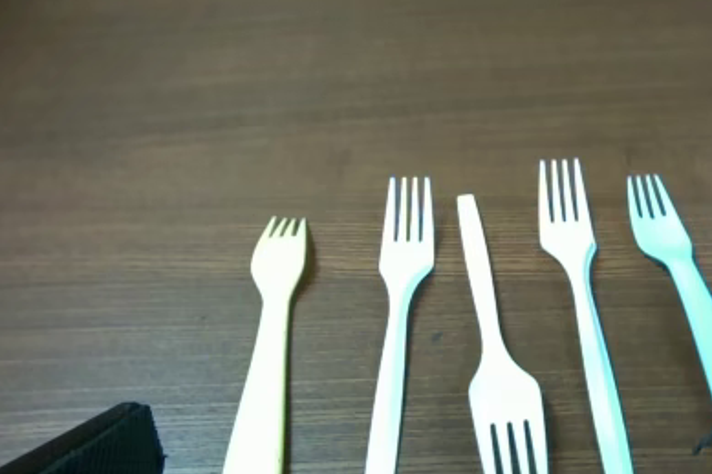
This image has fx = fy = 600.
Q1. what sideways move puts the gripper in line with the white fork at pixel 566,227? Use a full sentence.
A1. The TCP must translate sideways to align with the white fork at pixel 566,227, by 6.2 cm to the right.

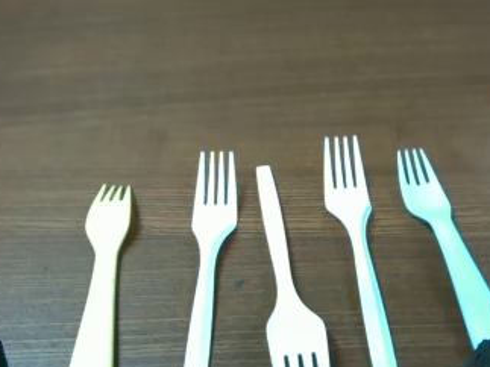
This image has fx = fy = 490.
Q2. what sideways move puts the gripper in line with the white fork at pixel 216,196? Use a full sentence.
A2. The TCP must translate sideways to align with the white fork at pixel 216,196, by 1.8 cm to the left.

